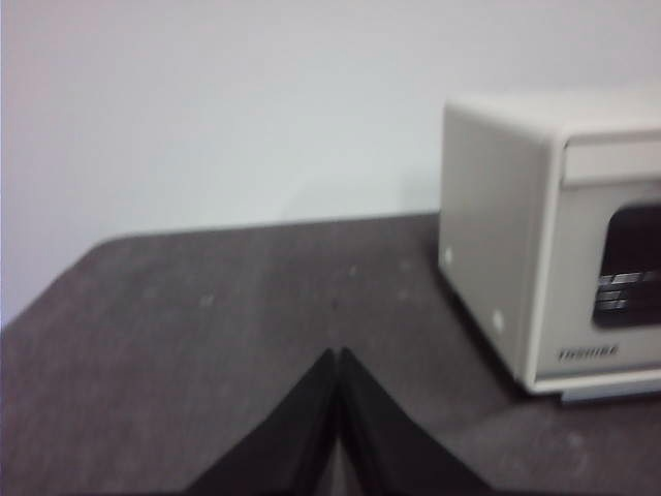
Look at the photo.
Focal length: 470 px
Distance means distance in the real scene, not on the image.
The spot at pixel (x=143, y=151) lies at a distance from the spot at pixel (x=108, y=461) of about 0.492 meters.
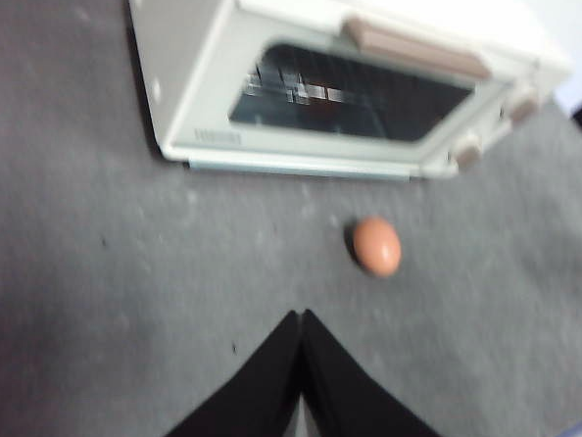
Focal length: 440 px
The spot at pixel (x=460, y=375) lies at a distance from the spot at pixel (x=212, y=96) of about 0.336 meters.
